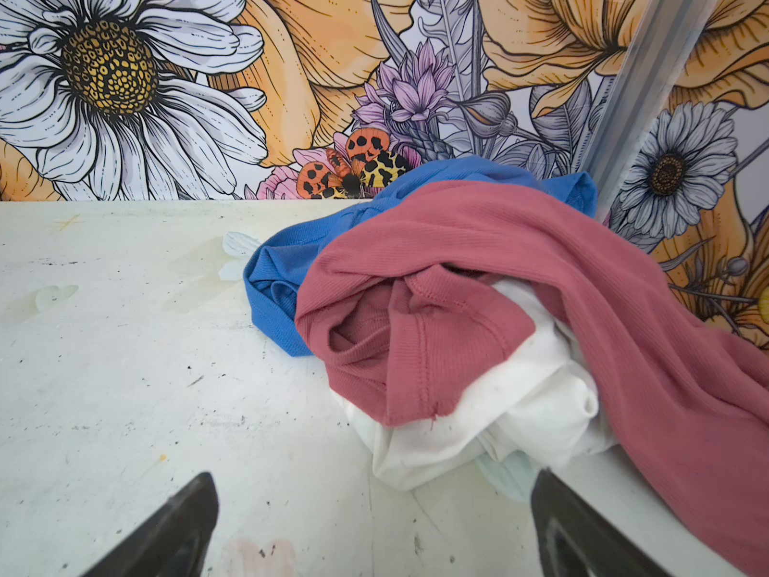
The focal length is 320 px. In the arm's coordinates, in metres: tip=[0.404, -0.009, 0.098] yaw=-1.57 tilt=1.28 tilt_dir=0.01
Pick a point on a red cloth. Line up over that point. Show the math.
Red cloth: at (496, 234)
Where the gripper would land: (373, 559)
Offset right in the image: about 0.062 m
Offset up in the image: about 0.103 m
Image right, in the arm's axes = (cos(yaw), sin(yaw)) = (cos(-1.57), sin(-1.57)) = (0.001, -1.000)
Image up, in the arm's axes = (-sin(yaw), cos(yaw)) = (1.000, 0.001)
Move = offset right * image right + offset up * image up = 0.062 * (0.001, -1.000) + 0.103 * (1.000, 0.001) = (0.103, -0.062) m
Goal = tip + move = (0.404, -0.009) + (0.103, -0.062) = (0.507, -0.071) m
Length of the move = sqrt(0.103^2 + (-0.062)^2) = 0.120 m
Lined up to begin with (within 0.02 m)? 0.120 >= 0.02, so no
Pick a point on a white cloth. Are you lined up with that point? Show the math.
White cloth: at (510, 415)
Where the gripper would land: (373, 559)
Offset right in the image: about 0.063 m
Offset up in the image: about 0.039 m
Image right, in the arm's axes = (cos(yaw), sin(yaw)) = (cos(-1.57), sin(-1.57)) = (0.001, -1.000)
Image up, in the arm's axes = (-sin(yaw), cos(yaw)) = (1.000, 0.001)
Move = offset right * image right + offset up * image up = 0.063 * (0.001, -1.000) + 0.039 * (1.000, 0.001) = (0.039, -0.063) m
Goal = tip + move = (0.404, -0.009) + (0.039, -0.063) = (0.443, -0.072) m
Length of the move = sqrt(0.039^2 + (-0.063)^2) = 0.074 m
Lined up (within 0.02 m)? 0.074 >= 0.02, so no
